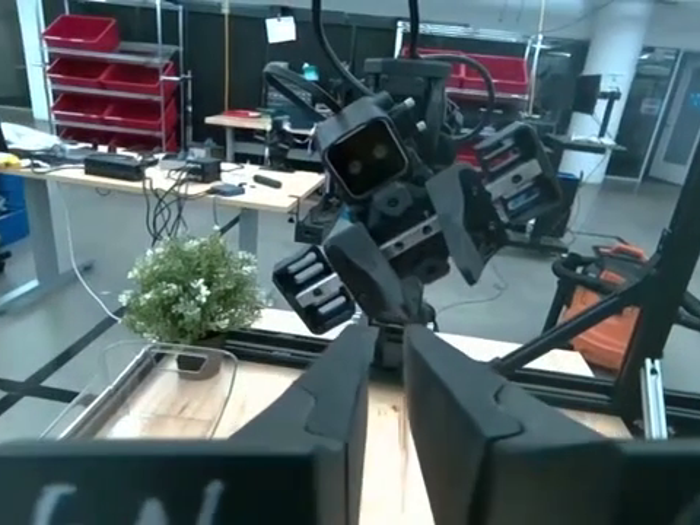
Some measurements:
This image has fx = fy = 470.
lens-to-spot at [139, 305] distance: 0.62 metres
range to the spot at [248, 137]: 4.25 metres
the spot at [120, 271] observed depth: 2.95 metres
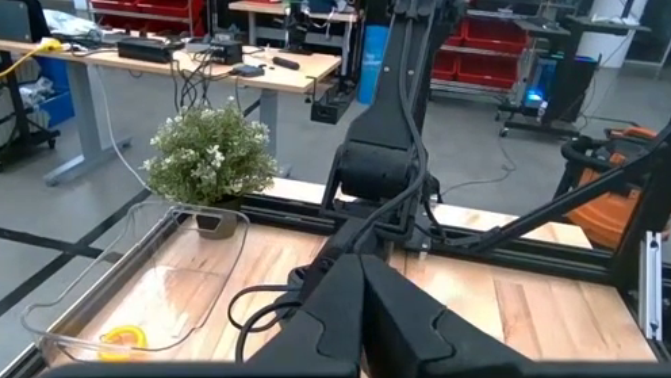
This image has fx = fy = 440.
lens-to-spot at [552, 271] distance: 0.71 metres
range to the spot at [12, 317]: 1.59 metres
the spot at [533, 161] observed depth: 3.35 metres
